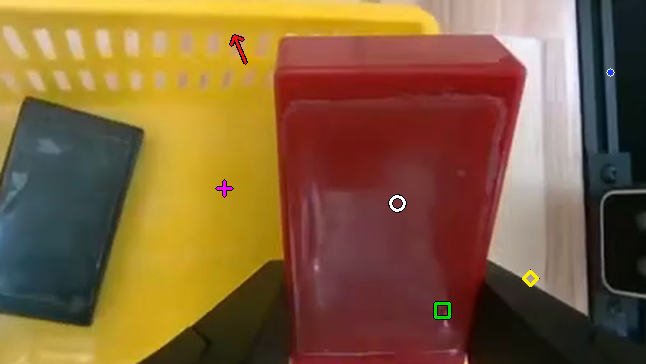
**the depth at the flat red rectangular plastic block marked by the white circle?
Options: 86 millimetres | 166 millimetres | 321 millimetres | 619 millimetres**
86 millimetres

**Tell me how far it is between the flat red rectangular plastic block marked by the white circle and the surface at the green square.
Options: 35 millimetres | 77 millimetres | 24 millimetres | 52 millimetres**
24 millimetres

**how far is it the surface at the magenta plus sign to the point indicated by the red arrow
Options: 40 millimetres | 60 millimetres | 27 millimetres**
60 millimetres

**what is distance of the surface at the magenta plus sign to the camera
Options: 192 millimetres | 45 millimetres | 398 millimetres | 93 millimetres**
192 millimetres

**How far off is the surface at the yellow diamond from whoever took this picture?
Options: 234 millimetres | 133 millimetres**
234 millimetres

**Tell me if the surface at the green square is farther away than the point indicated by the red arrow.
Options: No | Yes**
No

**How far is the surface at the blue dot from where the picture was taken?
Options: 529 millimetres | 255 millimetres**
255 millimetres

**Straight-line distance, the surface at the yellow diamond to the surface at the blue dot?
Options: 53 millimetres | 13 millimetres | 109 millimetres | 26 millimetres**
109 millimetres

